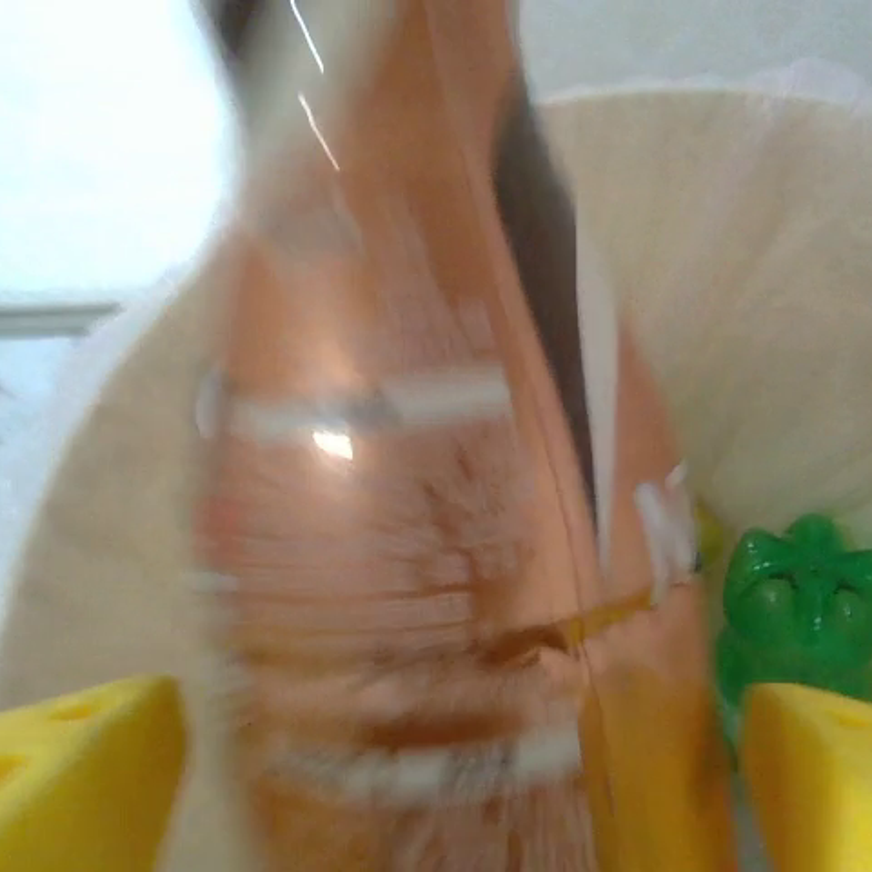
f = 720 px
**Still short of the green bottle located at (807, 600) after the jaws advance 9.4 cm straight ahead? Return JSON.**
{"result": true}

**Figure out whether the green bottle located at (807, 600) lies left or right of the hand. Return JSON.**
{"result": "right"}

